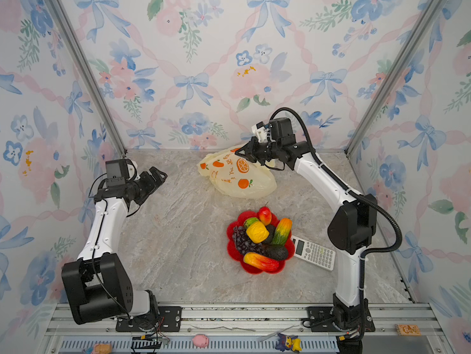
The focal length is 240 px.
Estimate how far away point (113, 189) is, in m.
0.61
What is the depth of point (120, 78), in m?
0.97
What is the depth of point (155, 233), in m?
0.95
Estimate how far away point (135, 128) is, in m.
1.18
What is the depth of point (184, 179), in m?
1.13
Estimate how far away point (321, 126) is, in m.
1.18
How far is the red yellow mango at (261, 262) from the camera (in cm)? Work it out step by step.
Real size ~ 12.2 cm
Opposite edges: (244, 256), (278, 267)
Size in pixels = sqrt((278 - 244)**2 + (267 - 256)**2) = 36 px
Distance from the camera = focal length * real size / size in pixels = 240 * 12.2 / 36 = 81.3 cm
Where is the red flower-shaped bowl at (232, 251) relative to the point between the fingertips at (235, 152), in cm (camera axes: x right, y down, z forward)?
-1.2, 36.3, -1.4
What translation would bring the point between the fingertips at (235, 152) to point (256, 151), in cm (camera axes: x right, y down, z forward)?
6.7, 0.4, -8.3
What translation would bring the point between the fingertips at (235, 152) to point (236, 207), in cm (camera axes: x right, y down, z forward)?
1.1, 22.5, 15.4
